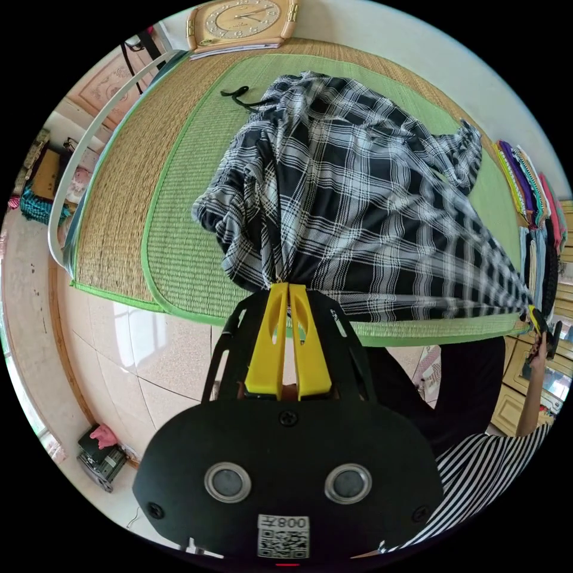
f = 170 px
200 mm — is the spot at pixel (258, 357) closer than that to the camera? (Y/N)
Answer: Y
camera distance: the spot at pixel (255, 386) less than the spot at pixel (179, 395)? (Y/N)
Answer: Y
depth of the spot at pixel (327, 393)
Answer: Around 61 mm
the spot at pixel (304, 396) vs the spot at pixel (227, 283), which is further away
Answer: The spot at pixel (227, 283)
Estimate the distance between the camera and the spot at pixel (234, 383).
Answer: Around 61 mm
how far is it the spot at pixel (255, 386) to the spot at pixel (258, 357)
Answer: Around 14 mm
